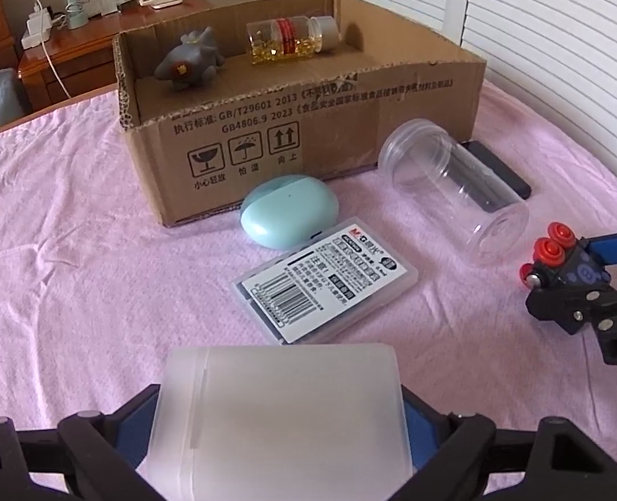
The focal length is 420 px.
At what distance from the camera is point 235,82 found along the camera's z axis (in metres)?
0.375

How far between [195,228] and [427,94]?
18.0 cm

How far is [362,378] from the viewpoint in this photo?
13.8 centimetres

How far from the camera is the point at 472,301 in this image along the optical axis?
0.221m

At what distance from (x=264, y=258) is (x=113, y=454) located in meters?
0.176

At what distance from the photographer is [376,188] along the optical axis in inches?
11.31

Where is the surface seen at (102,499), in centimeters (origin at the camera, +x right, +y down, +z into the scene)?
(-3.5, 4.2, 5.7)

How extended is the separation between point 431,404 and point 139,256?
0.183 m

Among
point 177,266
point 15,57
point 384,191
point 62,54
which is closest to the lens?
point 177,266

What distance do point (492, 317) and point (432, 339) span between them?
4.0cm

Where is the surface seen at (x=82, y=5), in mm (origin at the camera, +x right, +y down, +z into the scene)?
(-564, -656, 850)

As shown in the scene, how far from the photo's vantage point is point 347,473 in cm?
11.4

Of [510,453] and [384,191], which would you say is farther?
[384,191]

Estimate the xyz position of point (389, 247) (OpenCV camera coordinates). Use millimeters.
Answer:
(46, -2, 237)

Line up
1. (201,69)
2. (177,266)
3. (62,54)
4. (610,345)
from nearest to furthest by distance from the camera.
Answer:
(610,345), (177,266), (201,69), (62,54)

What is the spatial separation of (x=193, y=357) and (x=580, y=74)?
615 mm

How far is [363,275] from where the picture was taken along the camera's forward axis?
22.2 cm

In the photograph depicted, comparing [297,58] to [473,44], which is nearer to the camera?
[297,58]

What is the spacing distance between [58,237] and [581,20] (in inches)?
25.80

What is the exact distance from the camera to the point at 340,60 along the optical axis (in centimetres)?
41.0

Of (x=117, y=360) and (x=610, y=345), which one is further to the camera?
(x=117, y=360)

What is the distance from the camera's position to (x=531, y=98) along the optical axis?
0.574m

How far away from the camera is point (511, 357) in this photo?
0.650 feet
